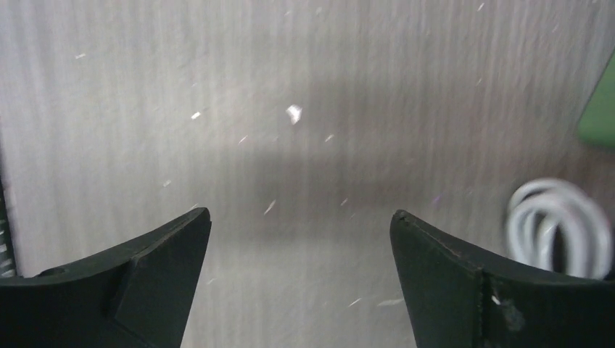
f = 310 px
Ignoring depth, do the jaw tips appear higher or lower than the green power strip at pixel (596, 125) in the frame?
lower
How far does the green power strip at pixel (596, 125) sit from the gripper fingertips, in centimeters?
19.7
